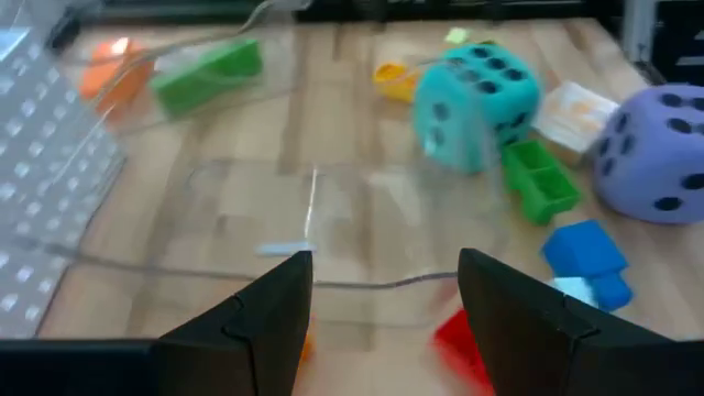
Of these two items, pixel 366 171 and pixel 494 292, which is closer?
pixel 494 292

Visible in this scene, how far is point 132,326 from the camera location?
0.820 feet

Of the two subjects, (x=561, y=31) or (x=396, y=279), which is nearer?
(x=396, y=279)

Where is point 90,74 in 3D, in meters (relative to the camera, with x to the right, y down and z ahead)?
(-0.289, -0.139, 0.385)

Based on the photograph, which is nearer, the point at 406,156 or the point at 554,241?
the point at 554,241

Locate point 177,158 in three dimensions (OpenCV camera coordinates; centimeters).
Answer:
(-17.3, -4.2, 34.7)

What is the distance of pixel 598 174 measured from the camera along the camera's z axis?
0.299 meters

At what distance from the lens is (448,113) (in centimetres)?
29.5

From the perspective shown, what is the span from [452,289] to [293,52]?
35.4cm

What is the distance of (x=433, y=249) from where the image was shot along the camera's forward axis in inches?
11.02

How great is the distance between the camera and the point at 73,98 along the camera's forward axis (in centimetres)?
29.4

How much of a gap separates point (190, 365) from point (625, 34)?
1.897 feet

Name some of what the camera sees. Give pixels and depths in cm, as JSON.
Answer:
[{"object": "teal die", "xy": [474, 94], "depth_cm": 27.3}, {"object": "purple die", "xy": [655, 154], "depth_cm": 24.6}]

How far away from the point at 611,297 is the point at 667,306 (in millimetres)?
58

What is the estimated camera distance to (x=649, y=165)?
0.822 ft

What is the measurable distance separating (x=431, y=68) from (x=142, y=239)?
0.915 ft

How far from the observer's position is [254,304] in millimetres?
70

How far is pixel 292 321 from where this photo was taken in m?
0.082
